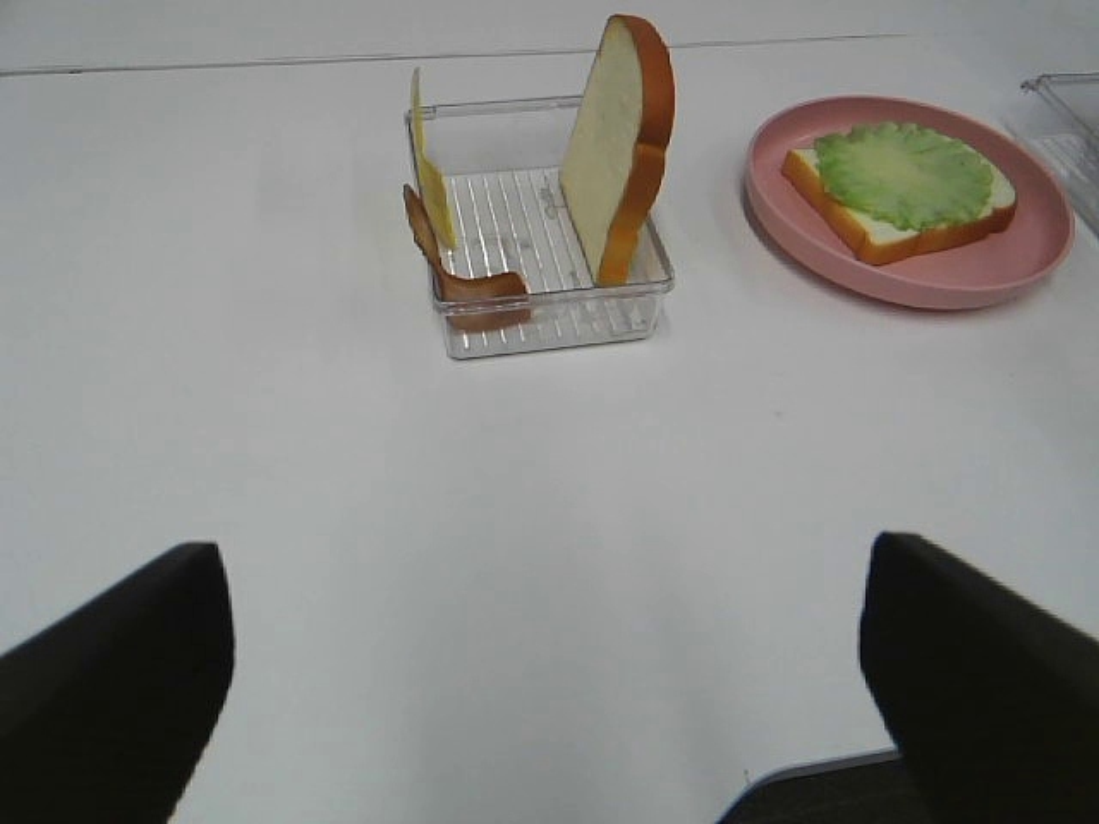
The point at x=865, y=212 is 30 mm above the work surface.
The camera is 361 mm above the work surface.
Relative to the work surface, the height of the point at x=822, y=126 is 16 mm.
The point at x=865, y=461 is 0 mm above the work surface.
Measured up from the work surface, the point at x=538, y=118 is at 39 mm.
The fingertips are 249 mm off the work surface.
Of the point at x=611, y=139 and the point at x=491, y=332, the point at x=491, y=332 is lower.
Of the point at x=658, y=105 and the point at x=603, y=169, the point at x=603, y=169 is lower.
